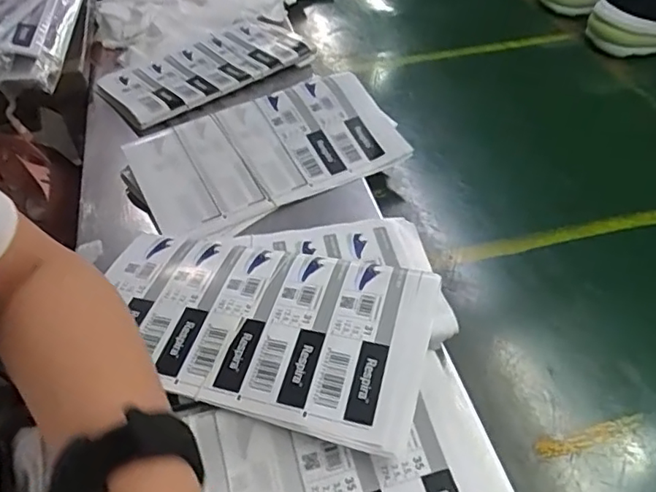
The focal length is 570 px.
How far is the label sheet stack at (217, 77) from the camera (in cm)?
68.5
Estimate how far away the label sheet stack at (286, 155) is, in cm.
54.8
